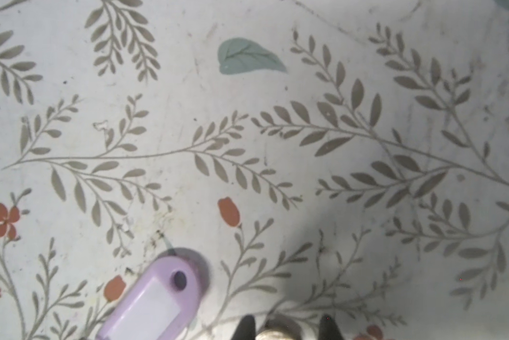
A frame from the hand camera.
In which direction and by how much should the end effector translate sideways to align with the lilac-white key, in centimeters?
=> 4.5 centimeters to the left.
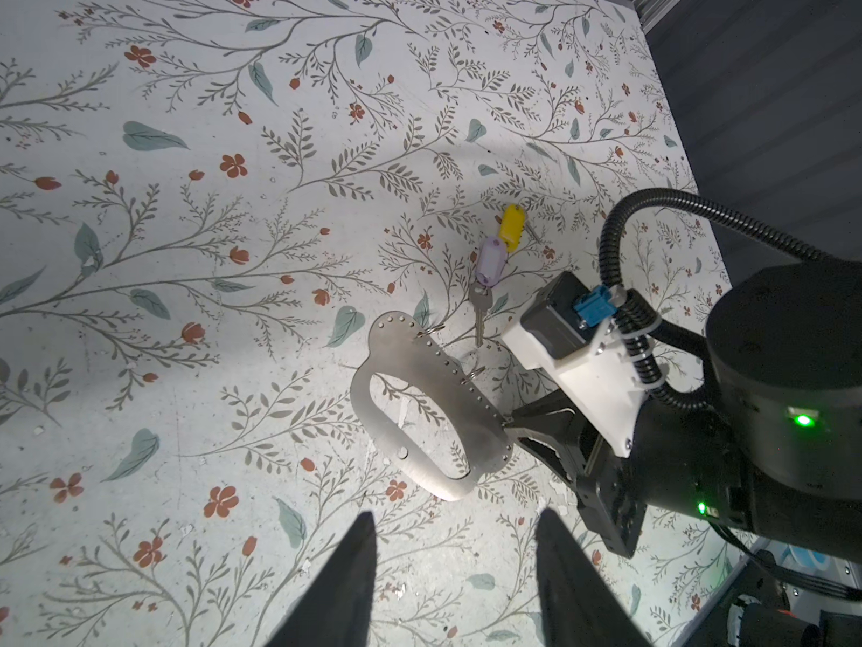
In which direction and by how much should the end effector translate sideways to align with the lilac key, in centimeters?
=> 3.5 centimeters to the right.
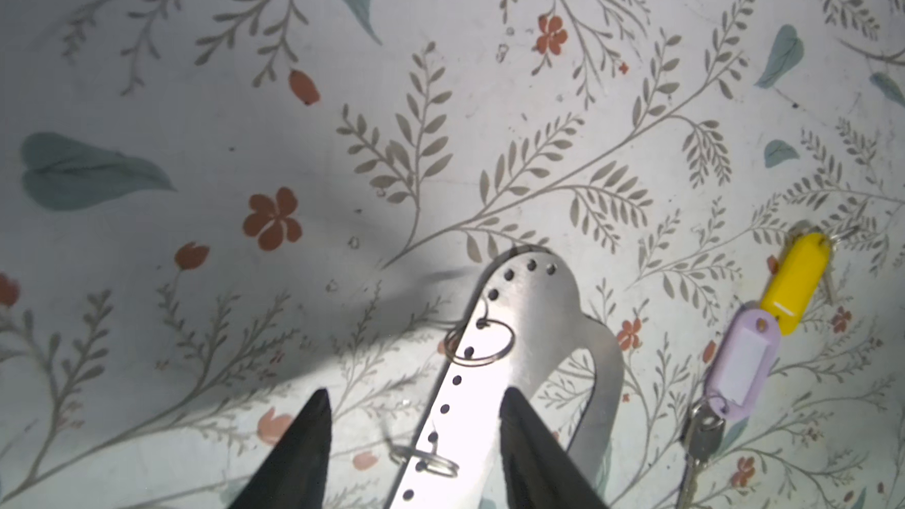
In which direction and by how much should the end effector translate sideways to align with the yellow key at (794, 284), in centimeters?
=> 17.5 centimeters to the right.
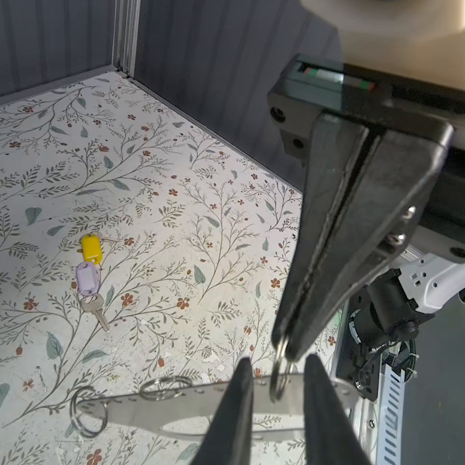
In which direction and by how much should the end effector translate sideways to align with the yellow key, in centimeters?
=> 26.6 centimeters to the left.
